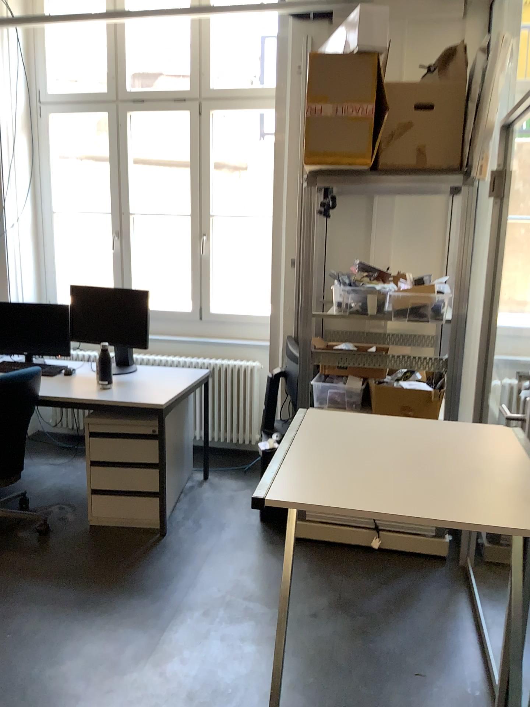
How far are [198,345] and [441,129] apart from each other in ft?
7.94

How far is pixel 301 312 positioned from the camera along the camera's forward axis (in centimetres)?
294

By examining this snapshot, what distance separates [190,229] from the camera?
4309 mm

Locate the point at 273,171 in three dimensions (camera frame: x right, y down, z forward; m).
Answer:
(0.06, -1.08, 3.63)

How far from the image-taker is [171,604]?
8.32ft

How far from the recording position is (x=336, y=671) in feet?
7.20

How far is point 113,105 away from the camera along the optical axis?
13.9 feet

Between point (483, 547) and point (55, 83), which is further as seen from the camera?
point (55, 83)

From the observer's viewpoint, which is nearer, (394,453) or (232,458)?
(394,453)

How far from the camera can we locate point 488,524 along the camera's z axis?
103cm

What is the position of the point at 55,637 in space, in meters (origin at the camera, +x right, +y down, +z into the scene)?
(-0.82, 1.15, 2.32)

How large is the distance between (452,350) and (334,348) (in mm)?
631

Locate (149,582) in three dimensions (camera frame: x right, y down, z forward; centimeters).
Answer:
(-53, 108, 269)

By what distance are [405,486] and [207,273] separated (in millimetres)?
3461

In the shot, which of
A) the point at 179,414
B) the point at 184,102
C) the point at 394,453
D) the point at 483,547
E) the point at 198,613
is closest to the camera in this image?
the point at 394,453

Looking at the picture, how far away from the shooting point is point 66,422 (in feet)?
15.7

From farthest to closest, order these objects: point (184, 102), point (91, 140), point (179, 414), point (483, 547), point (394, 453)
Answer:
point (91, 140), point (184, 102), point (179, 414), point (483, 547), point (394, 453)

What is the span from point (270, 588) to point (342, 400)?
3.02 feet

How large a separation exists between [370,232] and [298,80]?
984 mm

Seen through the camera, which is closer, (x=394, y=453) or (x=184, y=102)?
(x=394, y=453)

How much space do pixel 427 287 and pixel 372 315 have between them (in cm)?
30

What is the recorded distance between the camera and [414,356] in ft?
10.8

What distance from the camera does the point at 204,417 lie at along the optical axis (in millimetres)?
4262
